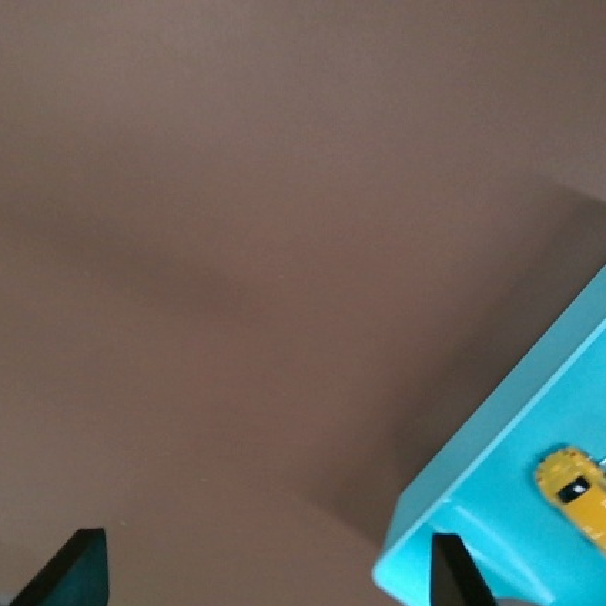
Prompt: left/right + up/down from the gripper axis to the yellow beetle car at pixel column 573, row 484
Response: right: 0.213 meters, then down: 0.075 meters

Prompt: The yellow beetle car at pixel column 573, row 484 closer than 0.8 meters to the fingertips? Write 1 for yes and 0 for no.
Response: 1

